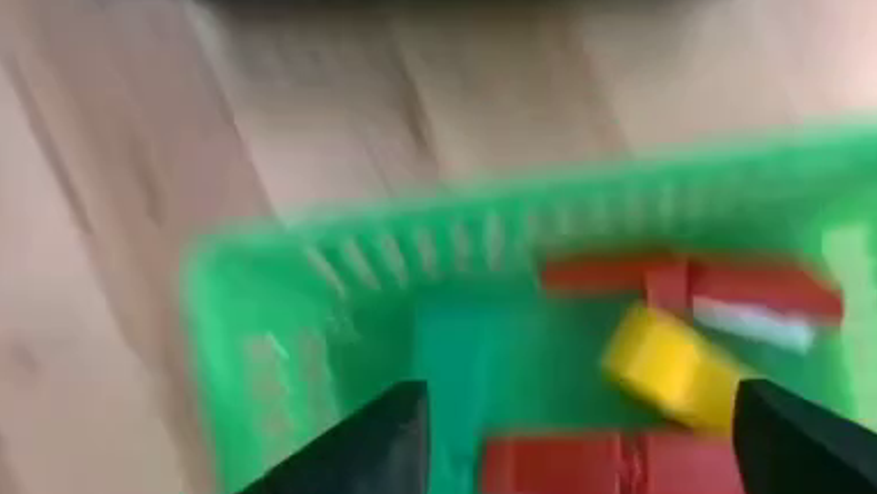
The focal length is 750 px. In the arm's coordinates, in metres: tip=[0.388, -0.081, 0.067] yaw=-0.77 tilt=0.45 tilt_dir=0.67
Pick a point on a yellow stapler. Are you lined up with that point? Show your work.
Yellow stapler: pixel (669, 366)
Where the gripper would land: (548, 381)
Offset right in the image: about 0.026 m
Offset up in the image: about 0.005 m
Image right, in the arm's axes = (cos(yaw), sin(yaw)) = (cos(-0.77), sin(-0.77)) = (0.718, -0.696)
Image up, in the arm's axes = (-sin(yaw), cos(yaw)) = (0.696, 0.718)
Move = offset right * image right + offset up * image up = 0.026 * (0.718, -0.696) + 0.005 * (0.696, 0.718) = (0.022, -0.015) m
Target = tip + move = (0.388, -0.081) + (0.022, -0.015) = (0.410, -0.096) m
Length of the move = sqrt(0.022^2 + (-0.015)^2) = 0.027 m
Lined up (within 0.02 m)? 0.027 >= 0.02, so no
